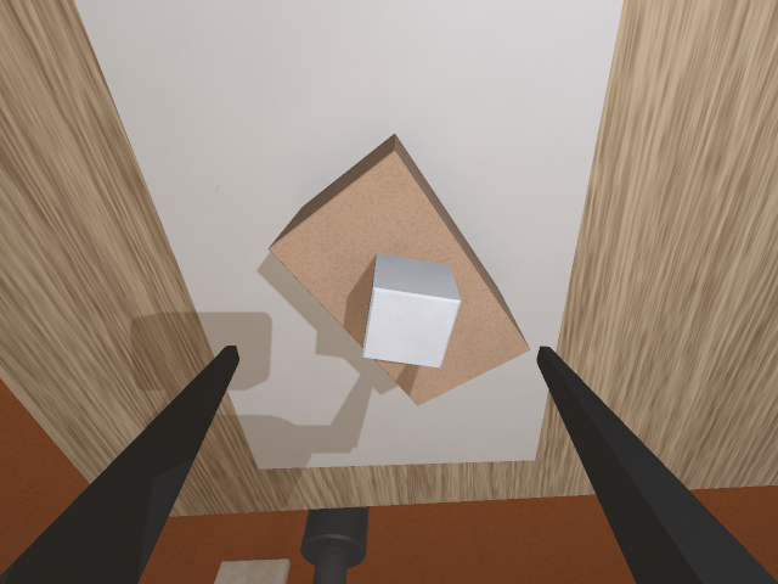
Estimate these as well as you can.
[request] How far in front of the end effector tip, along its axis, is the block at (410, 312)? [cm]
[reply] 5 centimeters
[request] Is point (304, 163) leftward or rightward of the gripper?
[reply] Left
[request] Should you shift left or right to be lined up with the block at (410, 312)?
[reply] Right
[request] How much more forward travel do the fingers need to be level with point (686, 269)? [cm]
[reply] 17 centimeters
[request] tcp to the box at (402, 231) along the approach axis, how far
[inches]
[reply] 4 inches
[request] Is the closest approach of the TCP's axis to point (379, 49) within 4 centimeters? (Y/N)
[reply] N
